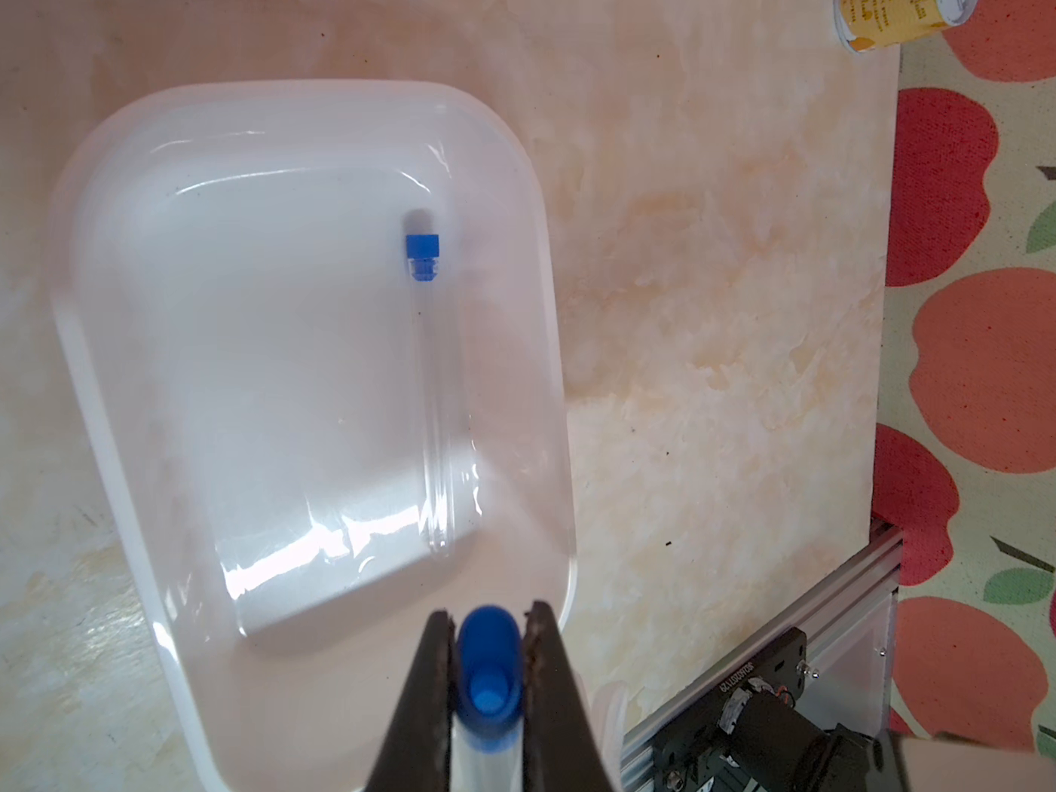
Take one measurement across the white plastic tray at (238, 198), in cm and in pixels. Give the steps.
Physical span ≈ 16.5 cm
Edges: (98, 463), (564, 412)
Apparent span = √((564 − 98)² + (463 − 412)²) = 469 px
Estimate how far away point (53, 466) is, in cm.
19.0
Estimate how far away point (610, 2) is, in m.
0.288
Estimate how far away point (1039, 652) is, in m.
0.504
